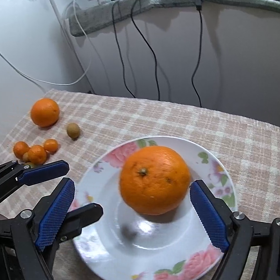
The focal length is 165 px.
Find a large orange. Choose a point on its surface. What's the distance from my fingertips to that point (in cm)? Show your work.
Where the fingertips would meet: pixel (132, 182), depth ≈ 12.9 cm
Large orange: pixel (154, 184), depth ≈ 13.8 cm
Forward = object depth − fingertip depth = 13.8 − 12.9 = 0.9 cm
Right of the fingertips ≈ 1.9 cm
Down from the fingertips ≈ 0.5 cm
Straight-line distance = √(forward² + right² + down²) = √(0.9² + 1.9² + 0.5²) = 2.2 cm
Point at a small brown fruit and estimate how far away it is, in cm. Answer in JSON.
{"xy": [73, 130], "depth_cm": 28.4}
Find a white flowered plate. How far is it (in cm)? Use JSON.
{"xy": [183, 235], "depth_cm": 14.6}
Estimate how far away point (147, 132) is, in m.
0.261
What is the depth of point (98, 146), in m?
0.268
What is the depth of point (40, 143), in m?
0.317
